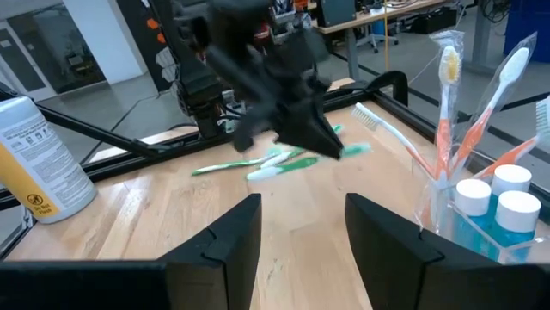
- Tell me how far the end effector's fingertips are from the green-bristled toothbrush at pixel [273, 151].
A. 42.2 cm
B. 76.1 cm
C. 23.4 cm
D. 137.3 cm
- A
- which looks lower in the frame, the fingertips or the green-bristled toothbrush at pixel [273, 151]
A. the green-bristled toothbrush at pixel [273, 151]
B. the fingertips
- B
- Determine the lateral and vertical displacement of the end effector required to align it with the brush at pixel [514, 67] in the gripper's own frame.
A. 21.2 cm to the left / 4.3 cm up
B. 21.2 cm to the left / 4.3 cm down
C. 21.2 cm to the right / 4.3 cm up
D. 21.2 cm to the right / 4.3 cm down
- C
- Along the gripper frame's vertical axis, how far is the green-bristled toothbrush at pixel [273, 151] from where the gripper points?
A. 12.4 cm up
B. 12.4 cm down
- B
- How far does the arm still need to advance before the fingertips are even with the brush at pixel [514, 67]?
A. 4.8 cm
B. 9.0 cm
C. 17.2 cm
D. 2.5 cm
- C
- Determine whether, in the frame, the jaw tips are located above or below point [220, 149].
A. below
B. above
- A
